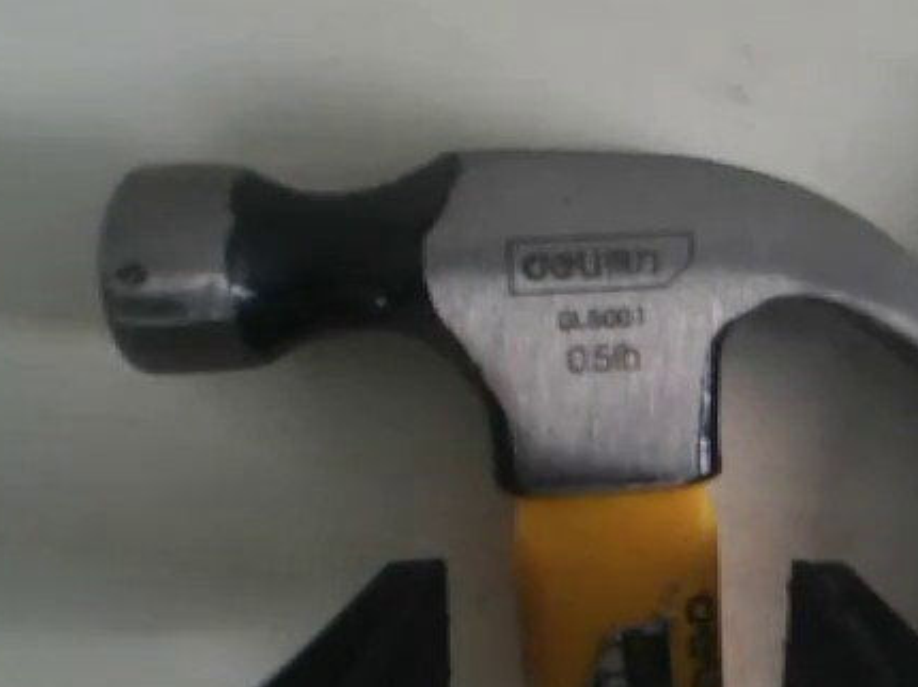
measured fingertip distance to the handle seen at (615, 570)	0.8 cm.
